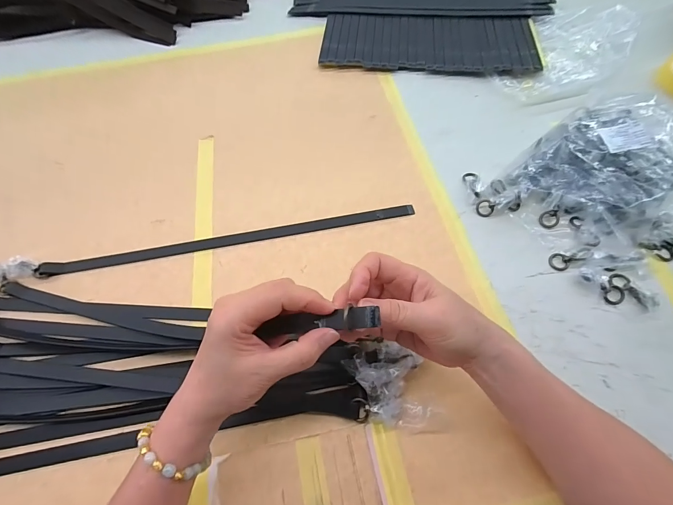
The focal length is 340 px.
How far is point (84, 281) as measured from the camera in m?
0.430

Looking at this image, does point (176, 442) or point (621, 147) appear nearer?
point (176, 442)

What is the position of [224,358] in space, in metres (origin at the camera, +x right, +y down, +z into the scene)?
(-0.078, 0.074, 0.236)

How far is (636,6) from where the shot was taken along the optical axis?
0.657 meters

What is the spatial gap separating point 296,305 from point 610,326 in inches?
14.21

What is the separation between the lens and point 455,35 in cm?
61.8

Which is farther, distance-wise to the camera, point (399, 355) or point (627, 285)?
point (627, 285)

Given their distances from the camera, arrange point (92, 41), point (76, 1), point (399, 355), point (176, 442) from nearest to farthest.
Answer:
point (176, 442) → point (399, 355) → point (76, 1) → point (92, 41)

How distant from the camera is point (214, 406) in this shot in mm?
244

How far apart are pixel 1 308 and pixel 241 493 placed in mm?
367

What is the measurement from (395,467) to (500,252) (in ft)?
0.915

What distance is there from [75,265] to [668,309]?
717mm

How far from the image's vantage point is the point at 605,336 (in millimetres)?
370

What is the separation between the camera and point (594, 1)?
0.674 metres

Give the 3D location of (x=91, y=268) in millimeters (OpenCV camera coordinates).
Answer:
(-318, 20, 437)

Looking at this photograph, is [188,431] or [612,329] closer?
[188,431]

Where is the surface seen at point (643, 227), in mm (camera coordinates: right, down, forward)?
(379, -31, 415)

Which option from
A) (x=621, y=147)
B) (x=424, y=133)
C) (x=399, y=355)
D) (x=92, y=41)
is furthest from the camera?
(x=92, y=41)

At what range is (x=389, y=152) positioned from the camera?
51.0cm

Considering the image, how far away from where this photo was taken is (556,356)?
0.370 metres

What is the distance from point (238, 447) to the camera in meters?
0.332

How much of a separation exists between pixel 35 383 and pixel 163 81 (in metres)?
0.501

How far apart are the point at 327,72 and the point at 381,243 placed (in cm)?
35.2
